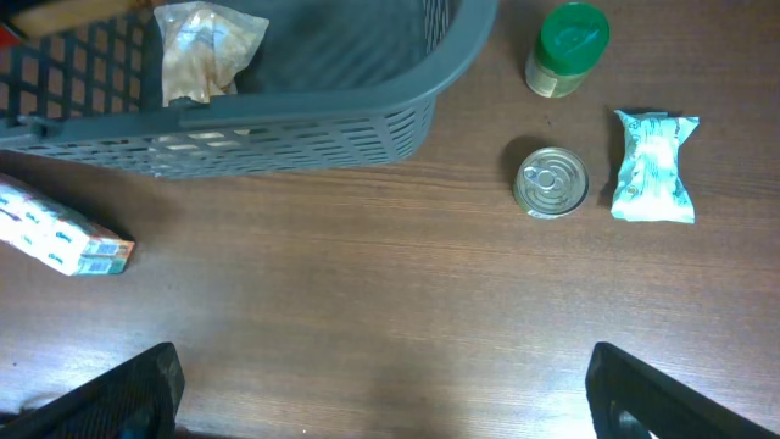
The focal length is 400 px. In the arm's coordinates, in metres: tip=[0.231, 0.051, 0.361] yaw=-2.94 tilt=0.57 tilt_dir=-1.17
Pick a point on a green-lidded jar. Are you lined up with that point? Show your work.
Green-lidded jar: pixel (573, 40)
Spot straight below the gripper: (426, 290)
Offset right in the image ≈ 0.148 m
Offset up in the image ≈ 0.249 m
Image right, in the arm's axes = (cos(yaw), sin(yaw)) = (cos(-2.94), sin(-2.94)) = (-0.980, -0.200)
Image up, in the arm's axes = (-sin(yaw), cos(yaw)) = (0.200, -0.980)
Move = offset right * image right + offset up * image up = 0.148 * (-0.980, -0.200) + 0.249 * (0.200, -0.980) = (-0.095, -0.274) m
Goal = tip + move = (0.231, 0.051) + (-0.095, -0.274) = (0.136, -0.223) m
Distance to move = sqrt((-0.095)^2 + (-0.274)^2) = 0.290 m
Lined up (within 0.02 m)? 0.290 >= 0.02, so no
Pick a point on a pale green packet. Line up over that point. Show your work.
Pale green packet: pixel (651, 199)
Spot straight below the gripper: (426, 290)
Offset right in the image ≈ 0.238 m
Offset up in the image ≈ 0.099 m
Image right, in the arm's axes = (cos(yaw), sin(yaw)) = (cos(-2.94), sin(-2.94)) = (-0.980, -0.200)
Image up, in the arm's axes = (-sin(yaw), cos(yaw)) = (0.200, -0.980)
Move = offset right * image right + offset up * image up = 0.238 * (-0.980, -0.200) + 0.099 * (0.200, -0.980) = (-0.213, -0.145) m
Goal = tip + move = (0.231, 0.051) + (-0.213, -0.145) = (0.018, -0.094) m
Distance to move = sqrt((-0.213)^2 + (-0.145)^2) = 0.258 m
Lined up to begin with (within 0.02 m)? 0.258 >= 0.02, so no
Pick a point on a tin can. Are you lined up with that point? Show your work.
Tin can: pixel (551, 182)
Spot straight below the gripper: (426, 290)
Offset right in the image ≈ 0.137 m
Offset up in the image ≈ 0.119 m
Image right, in the arm's axes = (cos(yaw), sin(yaw)) = (cos(-2.94), sin(-2.94)) = (-0.980, -0.200)
Image up, in the arm's axes = (-sin(yaw), cos(yaw)) = (0.200, -0.980)
Move = offset right * image right + offset up * image up = 0.137 * (-0.980, -0.200) + 0.119 * (0.200, -0.980) = (-0.110, -0.144) m
Goal = tip + move = (0.231, 0.051) + (-0.110, -0.144) = (0.121, -0.093) m
Distance to move = sqrt((-0.110)^2 + (-0.144)^2) = 0.181 m
Lined up (within 0.02 m)? 0.181 >= 0.02, so no
